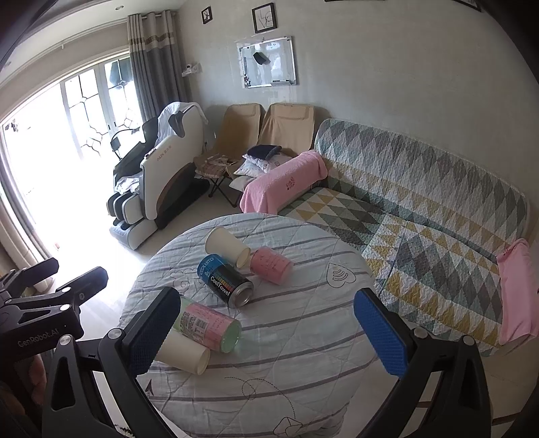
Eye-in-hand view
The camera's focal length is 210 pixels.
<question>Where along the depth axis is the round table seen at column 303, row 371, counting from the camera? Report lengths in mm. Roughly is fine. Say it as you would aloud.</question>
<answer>Two hundred seventy-seven millimetres</answer>
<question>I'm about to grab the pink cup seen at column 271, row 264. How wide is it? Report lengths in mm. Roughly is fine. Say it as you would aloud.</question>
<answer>Eighty-one millimetres</answer>
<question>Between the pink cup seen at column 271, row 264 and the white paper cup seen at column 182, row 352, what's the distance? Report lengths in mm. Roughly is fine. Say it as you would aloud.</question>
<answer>Two hundred twenty-eight millimetres</answer>
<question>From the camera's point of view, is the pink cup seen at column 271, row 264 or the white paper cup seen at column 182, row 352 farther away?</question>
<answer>The pink cup</answer>
